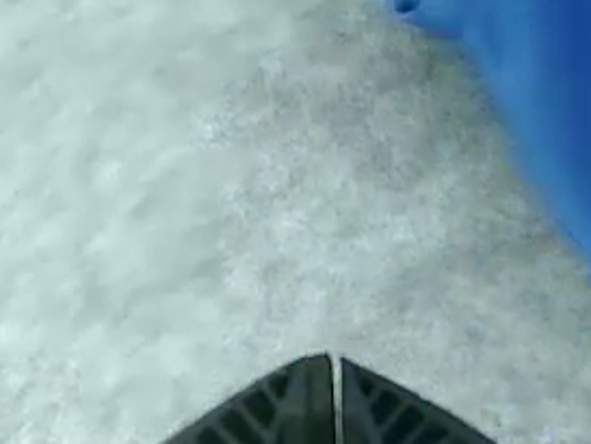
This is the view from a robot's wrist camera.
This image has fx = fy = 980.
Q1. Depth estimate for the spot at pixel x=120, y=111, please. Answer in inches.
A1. 8.1

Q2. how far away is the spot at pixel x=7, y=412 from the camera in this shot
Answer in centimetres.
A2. 21.5

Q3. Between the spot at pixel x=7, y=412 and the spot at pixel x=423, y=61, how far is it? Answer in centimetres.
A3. 11.5

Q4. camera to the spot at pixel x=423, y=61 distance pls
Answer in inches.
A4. 7.5

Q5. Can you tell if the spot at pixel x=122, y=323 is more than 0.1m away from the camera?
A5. Yes.

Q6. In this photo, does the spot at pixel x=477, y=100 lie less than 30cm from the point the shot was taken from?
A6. Yes.

